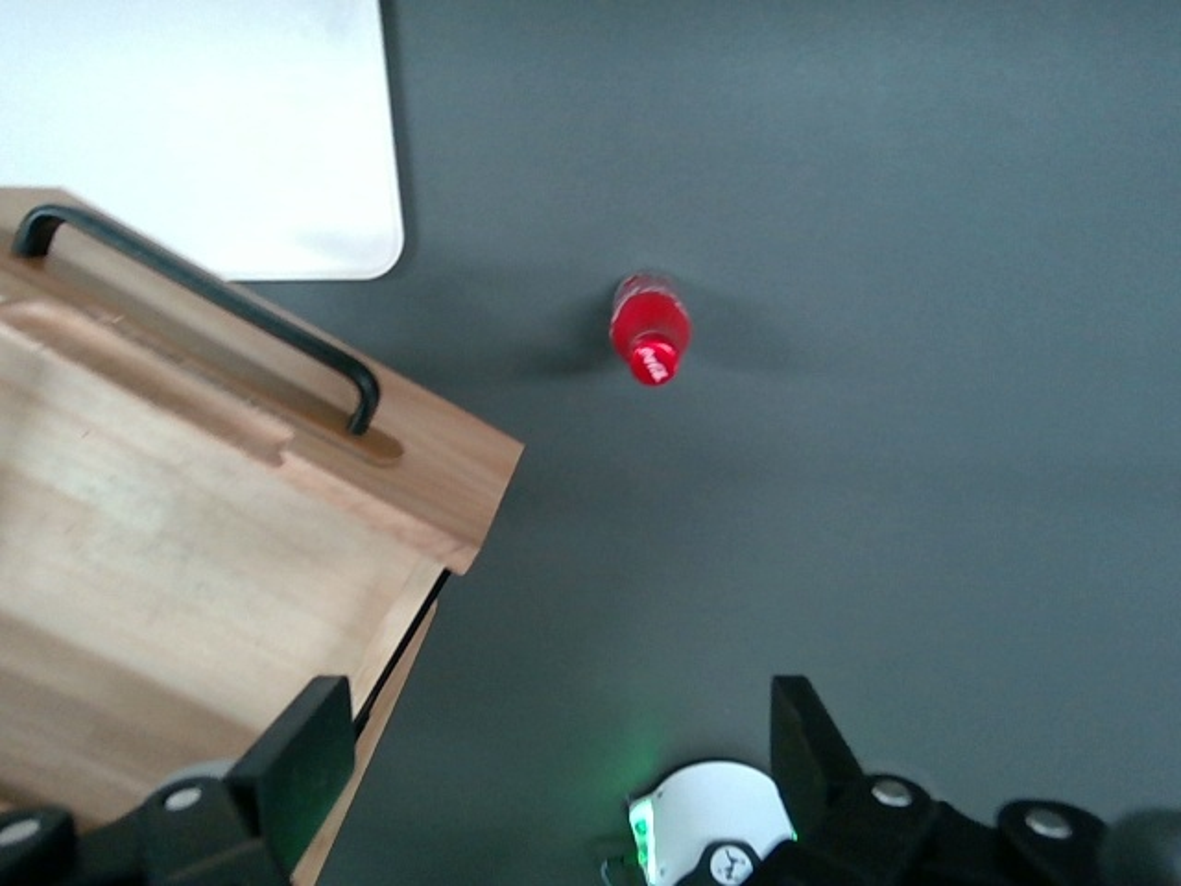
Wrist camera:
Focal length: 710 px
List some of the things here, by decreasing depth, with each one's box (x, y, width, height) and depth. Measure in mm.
white tray: [0, 0, 404, 281]; 541 mm
red bottle: [611, 273, 81, 113]; 427 mm
wooden box: [0, 190, 520, 635]; 361 mm

